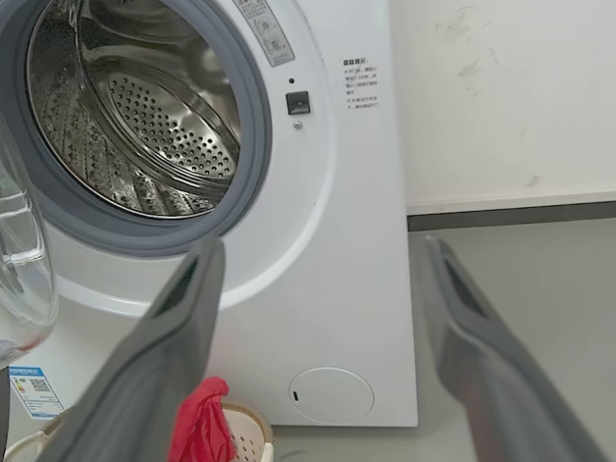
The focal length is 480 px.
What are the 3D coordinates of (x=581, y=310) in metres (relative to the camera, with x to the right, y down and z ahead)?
(0.482, 0.140, 0.850)

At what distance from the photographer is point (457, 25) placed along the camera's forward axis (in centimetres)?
95.5

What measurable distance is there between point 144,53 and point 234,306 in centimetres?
53.0

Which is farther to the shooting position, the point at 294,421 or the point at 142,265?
the point at 294,421

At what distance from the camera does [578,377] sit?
0.727 metres

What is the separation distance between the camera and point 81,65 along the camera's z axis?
876mm

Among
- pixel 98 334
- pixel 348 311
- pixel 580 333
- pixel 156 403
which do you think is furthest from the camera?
pixel 580 333

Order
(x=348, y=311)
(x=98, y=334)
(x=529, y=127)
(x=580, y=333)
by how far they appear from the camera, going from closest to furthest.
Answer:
(x=348, y=311)
(x=98, y=334)
(x=580, y=333)
(x=529, y=127)

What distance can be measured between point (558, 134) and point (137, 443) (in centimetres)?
112.8

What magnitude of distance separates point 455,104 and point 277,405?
0.718 meters

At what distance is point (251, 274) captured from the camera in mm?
586

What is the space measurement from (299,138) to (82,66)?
0.593 m

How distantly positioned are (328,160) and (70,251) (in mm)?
356

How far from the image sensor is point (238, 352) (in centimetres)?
63.3

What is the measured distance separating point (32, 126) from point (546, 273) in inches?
36.05

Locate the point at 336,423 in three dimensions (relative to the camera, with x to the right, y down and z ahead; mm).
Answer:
(40, 268, 680)

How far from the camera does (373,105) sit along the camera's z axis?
0.452 metres

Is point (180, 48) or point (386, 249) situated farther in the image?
point (180, 48)

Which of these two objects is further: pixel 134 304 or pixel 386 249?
pixel 134 304

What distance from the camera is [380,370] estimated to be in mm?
618

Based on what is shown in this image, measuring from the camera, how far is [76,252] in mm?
614

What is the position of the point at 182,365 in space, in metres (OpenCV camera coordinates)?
(-0.022, 0.024, 0.086)

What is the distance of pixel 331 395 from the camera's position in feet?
2.138
